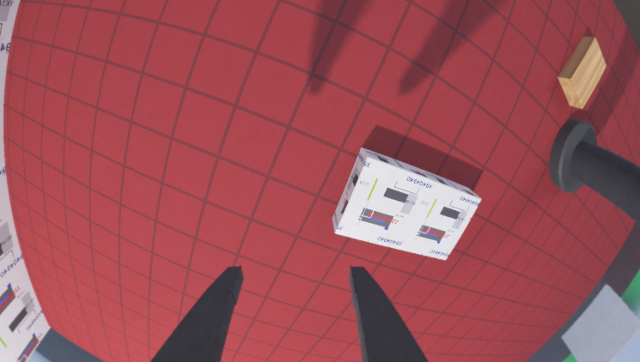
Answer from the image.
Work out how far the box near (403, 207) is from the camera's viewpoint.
around 0.218 metres

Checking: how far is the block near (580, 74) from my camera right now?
around 0.180 metres

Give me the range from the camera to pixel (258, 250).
around 0.260 metres

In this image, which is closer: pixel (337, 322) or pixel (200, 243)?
pixel (200, 243)

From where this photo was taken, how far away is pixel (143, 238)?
around 0.250 metres

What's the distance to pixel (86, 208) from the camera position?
around 0.233 metres

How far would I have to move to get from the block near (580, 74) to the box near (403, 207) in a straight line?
around 0.255 metres

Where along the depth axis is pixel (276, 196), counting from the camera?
around 0.238 metres

